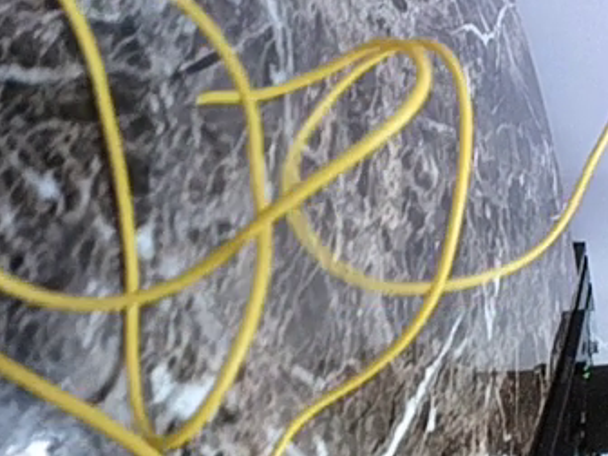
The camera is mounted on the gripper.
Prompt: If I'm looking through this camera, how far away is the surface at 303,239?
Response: 14.5 cm

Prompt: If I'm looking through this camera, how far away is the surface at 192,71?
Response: 11.9 cm

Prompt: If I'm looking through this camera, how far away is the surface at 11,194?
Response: 8.2 cm

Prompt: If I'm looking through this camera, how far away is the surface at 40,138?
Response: 8.7 cm

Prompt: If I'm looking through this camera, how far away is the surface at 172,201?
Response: 11.0 cm

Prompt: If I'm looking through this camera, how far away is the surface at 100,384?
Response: 9.1 cm

